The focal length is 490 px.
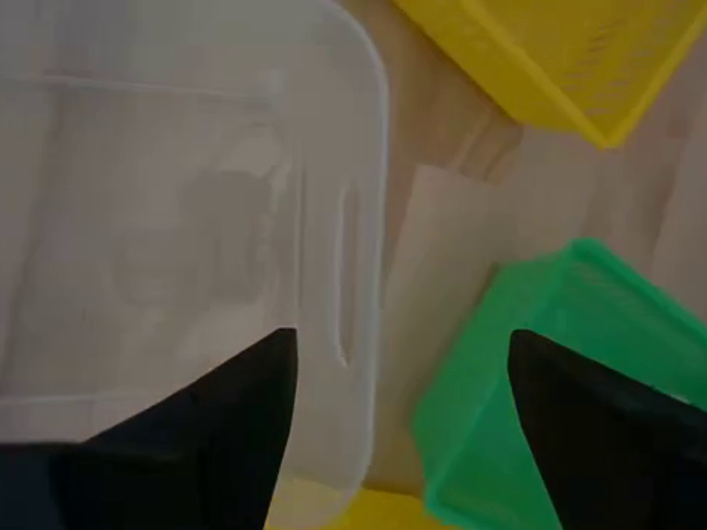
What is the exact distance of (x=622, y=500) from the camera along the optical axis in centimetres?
6.8

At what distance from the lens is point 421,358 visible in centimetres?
22.2

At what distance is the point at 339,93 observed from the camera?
0.20 meters

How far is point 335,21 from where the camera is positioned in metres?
0.19

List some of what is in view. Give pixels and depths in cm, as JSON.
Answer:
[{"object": "slot handle", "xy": [345, 283], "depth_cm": 20.9}]

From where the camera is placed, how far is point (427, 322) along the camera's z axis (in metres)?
0.22

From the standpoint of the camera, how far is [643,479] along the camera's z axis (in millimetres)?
64

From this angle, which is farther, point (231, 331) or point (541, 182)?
point (541, 182)

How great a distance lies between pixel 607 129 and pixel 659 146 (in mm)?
97

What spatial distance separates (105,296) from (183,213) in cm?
4.3

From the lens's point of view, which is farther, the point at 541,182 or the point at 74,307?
the point at 541,182

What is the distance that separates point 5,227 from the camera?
176 mm

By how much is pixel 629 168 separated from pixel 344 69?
149 mm

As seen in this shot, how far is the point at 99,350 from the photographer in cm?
18.9

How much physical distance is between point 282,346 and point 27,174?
0.455 ft

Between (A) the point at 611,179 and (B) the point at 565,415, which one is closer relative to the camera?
(B) the point at 565,415

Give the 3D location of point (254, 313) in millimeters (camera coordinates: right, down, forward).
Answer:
(-41, 20, 201)

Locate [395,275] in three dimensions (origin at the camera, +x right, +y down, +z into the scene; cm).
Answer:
(1.9, 0.5, 21.4)
